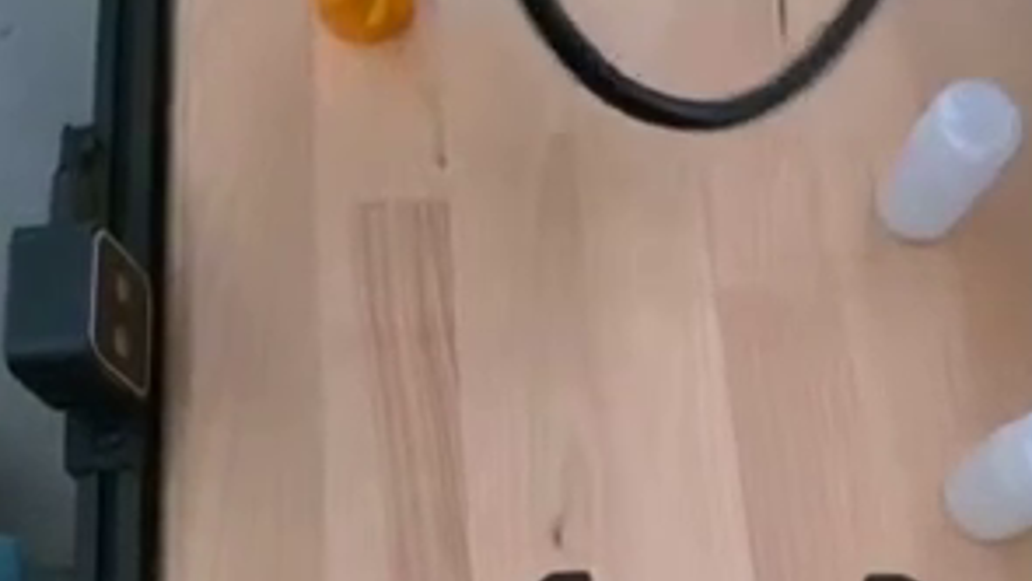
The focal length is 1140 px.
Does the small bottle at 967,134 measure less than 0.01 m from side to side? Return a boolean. False
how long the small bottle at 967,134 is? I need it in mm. Somewhere around 64 mm.
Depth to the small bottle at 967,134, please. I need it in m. That's 0.376 m.
